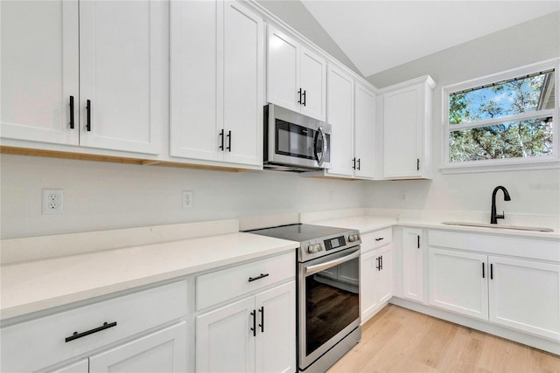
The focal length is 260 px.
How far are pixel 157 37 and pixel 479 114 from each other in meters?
3.22

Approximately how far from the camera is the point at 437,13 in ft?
8.64

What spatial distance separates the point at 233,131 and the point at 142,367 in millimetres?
1248

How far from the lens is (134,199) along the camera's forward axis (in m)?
1.50

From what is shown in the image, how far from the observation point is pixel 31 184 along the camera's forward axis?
1.20m

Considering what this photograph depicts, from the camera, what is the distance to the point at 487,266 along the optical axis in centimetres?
224

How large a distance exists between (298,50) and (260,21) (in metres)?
0.42

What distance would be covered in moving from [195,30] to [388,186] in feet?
9.41

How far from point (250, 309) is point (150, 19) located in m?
1.57

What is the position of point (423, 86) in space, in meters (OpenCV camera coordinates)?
(1.60, -1.12, 2.83)

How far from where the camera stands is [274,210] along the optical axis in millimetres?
2344

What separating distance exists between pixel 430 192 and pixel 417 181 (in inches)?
7.6

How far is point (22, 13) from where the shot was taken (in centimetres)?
95

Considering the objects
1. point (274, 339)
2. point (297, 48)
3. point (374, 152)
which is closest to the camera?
point (274, 339)

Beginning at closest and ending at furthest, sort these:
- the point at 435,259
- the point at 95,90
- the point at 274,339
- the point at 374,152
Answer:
the point at 95,90, the point at 274,339, the point at 435,259, the point at 374,152

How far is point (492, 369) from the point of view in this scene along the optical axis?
6.03ft

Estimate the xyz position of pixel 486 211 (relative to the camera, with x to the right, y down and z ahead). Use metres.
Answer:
(2.15, 0.26, 2.67)

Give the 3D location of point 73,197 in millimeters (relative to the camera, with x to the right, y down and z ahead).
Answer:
(-1053, 58, 1301)

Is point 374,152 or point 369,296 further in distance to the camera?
point 374,152

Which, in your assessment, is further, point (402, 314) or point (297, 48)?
point (402, 314)

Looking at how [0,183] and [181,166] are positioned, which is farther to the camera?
[181,166]

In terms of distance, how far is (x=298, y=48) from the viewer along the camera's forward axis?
208 cm

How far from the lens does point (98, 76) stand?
1.11 m
